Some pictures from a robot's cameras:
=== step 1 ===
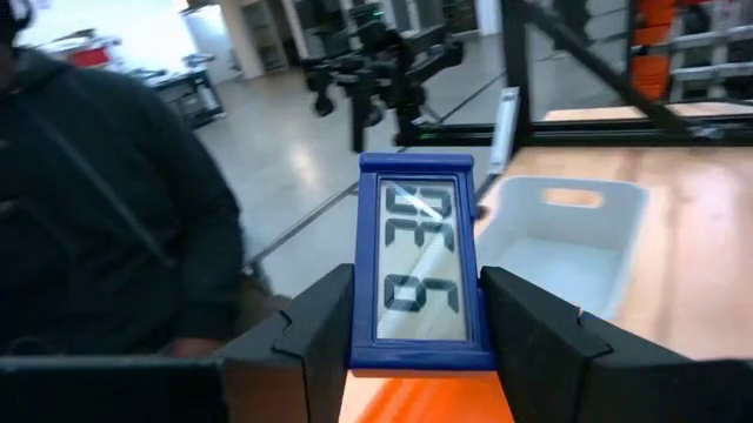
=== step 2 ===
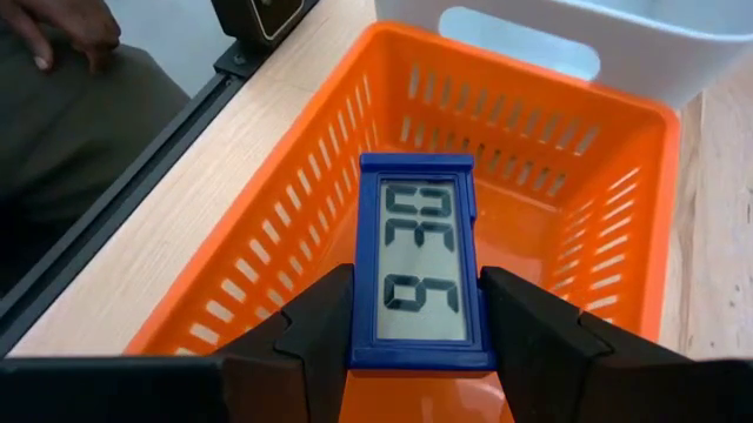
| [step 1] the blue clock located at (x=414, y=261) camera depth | 4 in |
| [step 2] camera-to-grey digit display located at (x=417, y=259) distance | 4 in |
